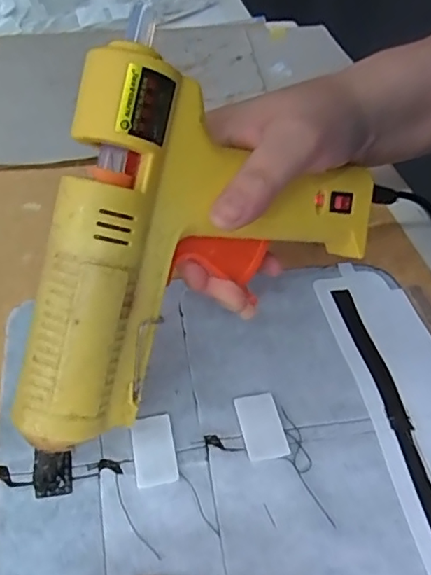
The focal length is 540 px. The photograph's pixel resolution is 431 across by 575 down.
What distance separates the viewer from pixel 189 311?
0.304 metres

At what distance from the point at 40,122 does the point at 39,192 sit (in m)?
0.060

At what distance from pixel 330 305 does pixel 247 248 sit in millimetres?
75

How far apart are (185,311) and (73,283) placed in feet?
0.336

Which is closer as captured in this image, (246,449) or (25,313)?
(246,449)

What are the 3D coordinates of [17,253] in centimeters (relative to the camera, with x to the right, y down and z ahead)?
(-12.4, -2.1, 33.3)

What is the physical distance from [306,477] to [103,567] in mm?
93

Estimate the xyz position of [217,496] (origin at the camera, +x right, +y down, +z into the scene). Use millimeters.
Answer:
(0, 91, 238)

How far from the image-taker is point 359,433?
258mm

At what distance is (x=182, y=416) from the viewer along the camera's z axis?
0.855 ft

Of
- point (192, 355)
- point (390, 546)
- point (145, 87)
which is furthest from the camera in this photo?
point (192, 355)

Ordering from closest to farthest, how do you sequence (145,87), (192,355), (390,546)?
(145,87) → (390,546) → (192,355)

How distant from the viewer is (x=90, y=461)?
246mm

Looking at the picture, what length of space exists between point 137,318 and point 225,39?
1.222 feet

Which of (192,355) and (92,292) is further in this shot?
(192,355)

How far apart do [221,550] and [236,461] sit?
0.122ft

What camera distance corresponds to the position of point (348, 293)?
32.2cm

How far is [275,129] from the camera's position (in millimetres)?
245

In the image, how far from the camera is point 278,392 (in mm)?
270

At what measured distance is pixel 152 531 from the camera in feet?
0.751

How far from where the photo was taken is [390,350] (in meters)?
0.299

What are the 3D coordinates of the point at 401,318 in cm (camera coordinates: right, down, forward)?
(10.3, 1.7, 31.2)

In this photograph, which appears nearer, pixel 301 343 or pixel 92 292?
pixel 92 292
